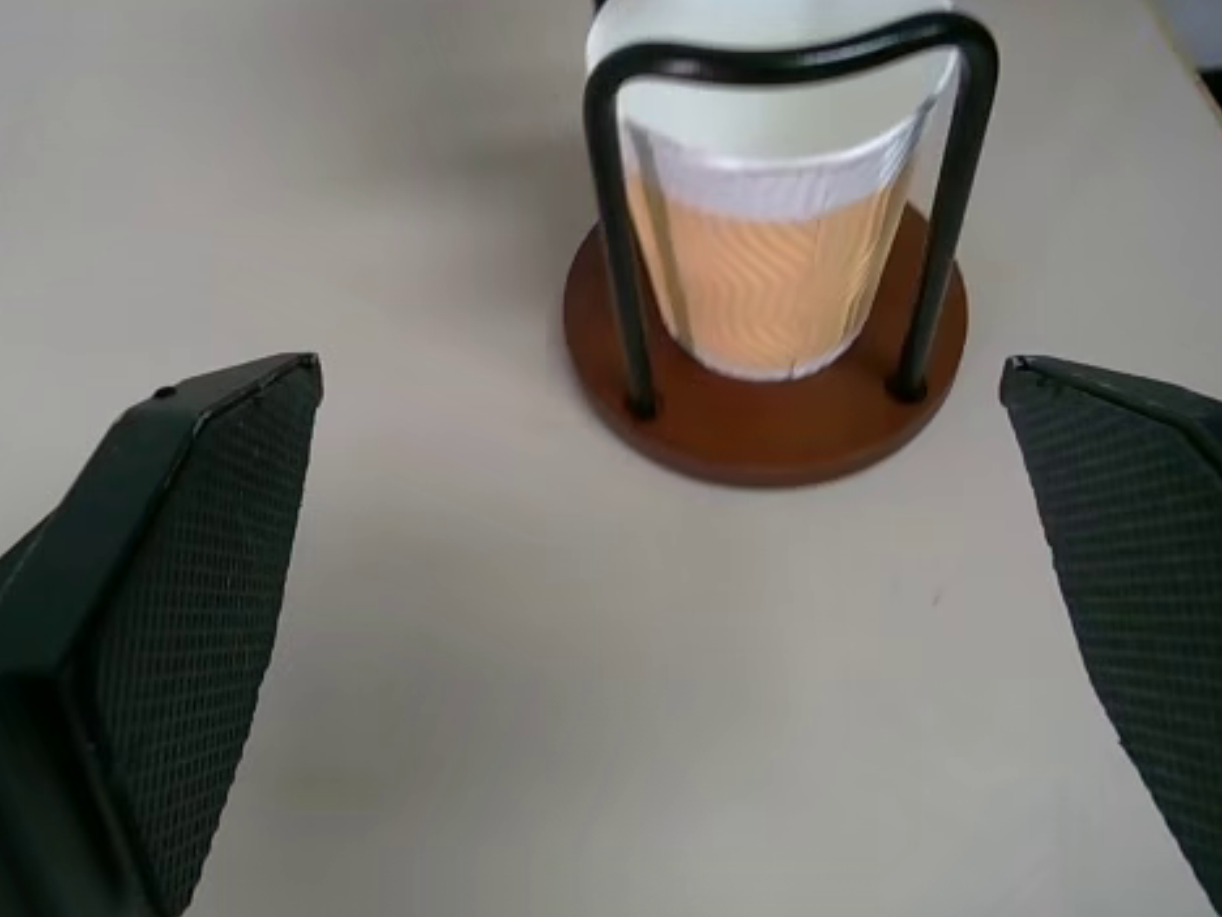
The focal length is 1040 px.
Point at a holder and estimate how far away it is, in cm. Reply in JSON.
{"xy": [844, 419], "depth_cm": 25.1}
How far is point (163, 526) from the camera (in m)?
0.069
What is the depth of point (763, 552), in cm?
24.6
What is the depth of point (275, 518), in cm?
9.1
